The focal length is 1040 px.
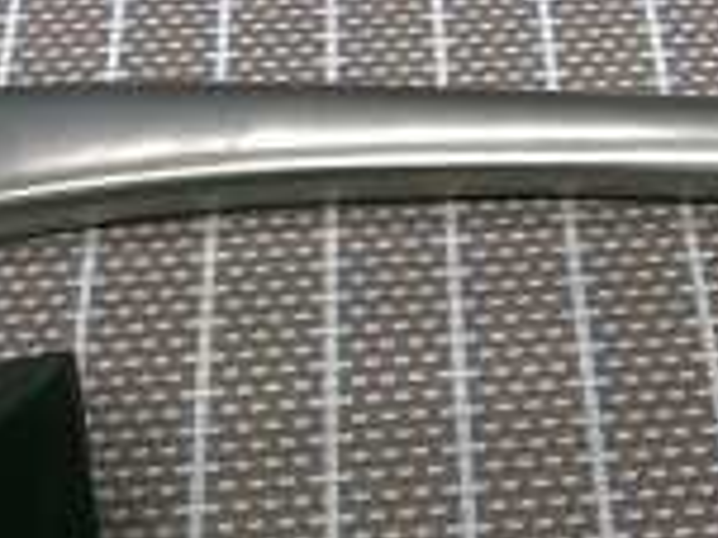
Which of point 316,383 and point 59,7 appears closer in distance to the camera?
point 316,383

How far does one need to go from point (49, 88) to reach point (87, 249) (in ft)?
0.06

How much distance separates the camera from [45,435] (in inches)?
3.14

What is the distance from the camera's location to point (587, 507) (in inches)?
3.73

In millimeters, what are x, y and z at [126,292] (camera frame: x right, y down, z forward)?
(-24, 3, 113)

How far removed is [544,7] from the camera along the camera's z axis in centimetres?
12.5

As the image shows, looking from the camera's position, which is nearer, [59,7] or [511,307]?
[511,307]

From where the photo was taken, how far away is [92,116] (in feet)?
0.38

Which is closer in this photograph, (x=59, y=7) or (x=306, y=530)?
(x=306, y=530)

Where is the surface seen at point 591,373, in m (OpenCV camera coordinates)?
(0.023, 0.010, 0.101)

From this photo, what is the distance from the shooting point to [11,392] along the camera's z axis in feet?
0.26

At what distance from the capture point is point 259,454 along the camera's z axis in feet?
0.33

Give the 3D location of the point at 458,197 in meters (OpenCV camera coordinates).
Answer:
(0.011, -0.008, 0.113)

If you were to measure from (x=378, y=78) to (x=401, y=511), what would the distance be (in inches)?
2.03

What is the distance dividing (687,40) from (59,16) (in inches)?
2.94

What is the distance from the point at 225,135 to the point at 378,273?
0.071 feet

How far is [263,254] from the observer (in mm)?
113

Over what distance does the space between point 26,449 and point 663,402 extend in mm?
58

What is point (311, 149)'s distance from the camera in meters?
0.11

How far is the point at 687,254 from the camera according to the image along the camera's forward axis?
0.11 metres
